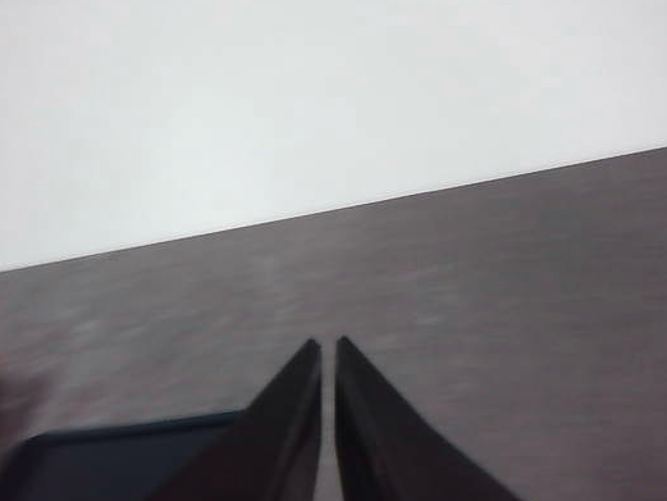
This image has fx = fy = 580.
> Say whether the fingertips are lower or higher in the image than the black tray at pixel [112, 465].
higher
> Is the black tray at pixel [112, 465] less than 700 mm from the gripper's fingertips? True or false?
true
